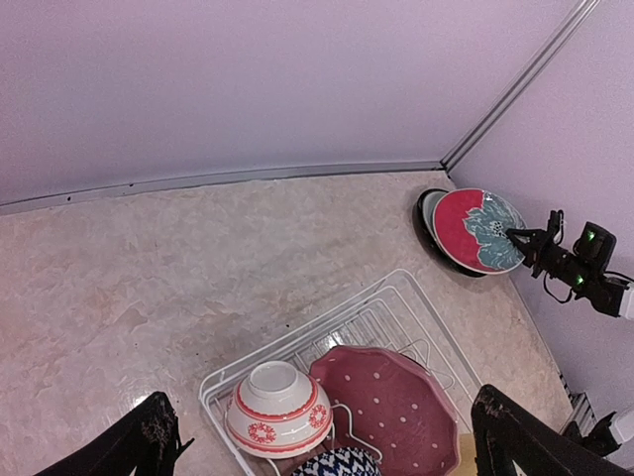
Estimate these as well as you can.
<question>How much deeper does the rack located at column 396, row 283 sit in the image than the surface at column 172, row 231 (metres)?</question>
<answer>Roughly 0.12 m.</answer>
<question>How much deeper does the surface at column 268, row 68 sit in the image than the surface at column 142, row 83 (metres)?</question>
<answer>Roughly 0.07 m.</answer>
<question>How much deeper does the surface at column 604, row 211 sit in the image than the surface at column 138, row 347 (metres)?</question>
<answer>Roughly 0.22 m.</answer>
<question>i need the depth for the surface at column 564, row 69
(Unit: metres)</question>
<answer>It's about 0.60 m away.</answer>
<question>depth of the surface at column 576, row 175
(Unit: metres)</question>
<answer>0.64 m or so.</answer>
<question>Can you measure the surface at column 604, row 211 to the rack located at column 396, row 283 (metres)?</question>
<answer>Close to 0.52 m.</answer>
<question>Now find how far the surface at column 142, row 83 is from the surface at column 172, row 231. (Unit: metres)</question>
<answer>That's roughly 0.21 m.</answer>
